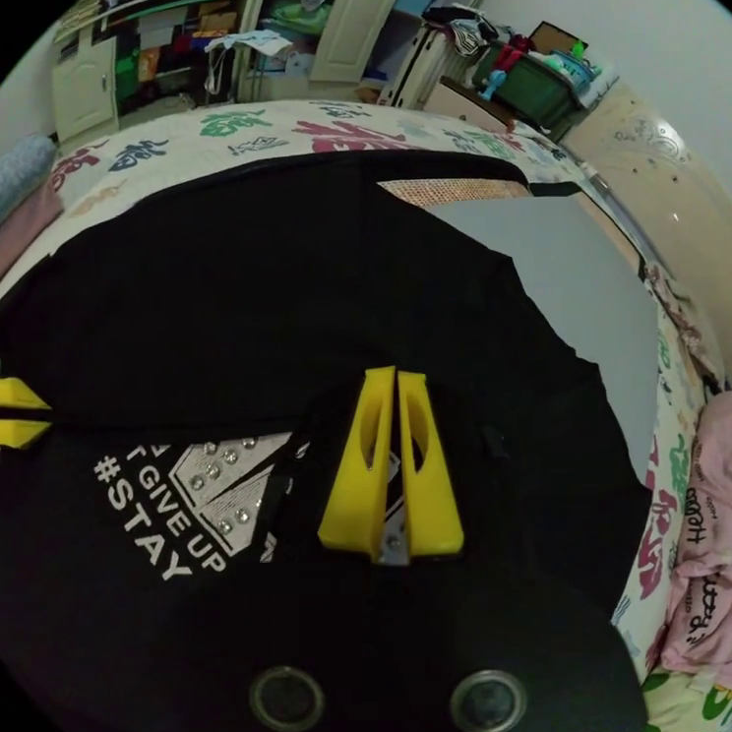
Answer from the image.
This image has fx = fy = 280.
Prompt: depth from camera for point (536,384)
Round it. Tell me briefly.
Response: Estimated at 11 in.

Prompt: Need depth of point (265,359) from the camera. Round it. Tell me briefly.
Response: 8 in from the camera.

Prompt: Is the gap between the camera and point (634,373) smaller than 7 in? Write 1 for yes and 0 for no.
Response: 0

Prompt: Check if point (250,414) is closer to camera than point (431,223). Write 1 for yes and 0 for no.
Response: 1

